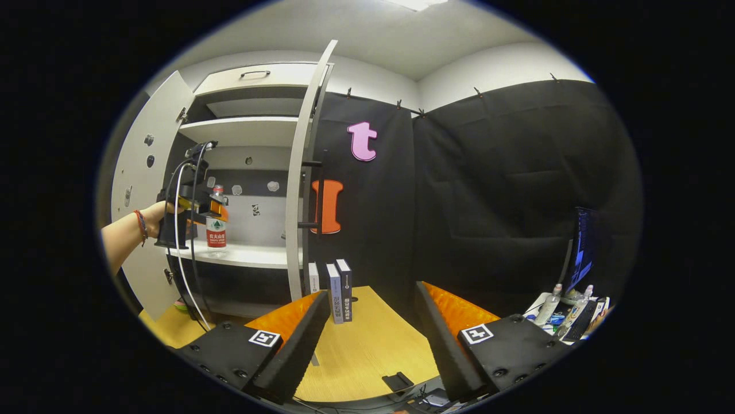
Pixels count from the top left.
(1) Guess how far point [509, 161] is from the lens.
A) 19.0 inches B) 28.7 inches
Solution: B) 28.7 inches
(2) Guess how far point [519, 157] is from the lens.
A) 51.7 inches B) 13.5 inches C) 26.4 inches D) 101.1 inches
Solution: C) 26.4 inches
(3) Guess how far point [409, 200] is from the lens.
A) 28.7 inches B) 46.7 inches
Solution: B) 46.7 inches
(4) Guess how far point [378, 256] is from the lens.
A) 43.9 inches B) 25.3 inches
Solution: A) 43.9 inches
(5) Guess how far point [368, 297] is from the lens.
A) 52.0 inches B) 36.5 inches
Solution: B) 36.5 inches
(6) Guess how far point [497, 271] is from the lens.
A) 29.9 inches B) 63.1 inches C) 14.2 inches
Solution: A) 29.9 inches
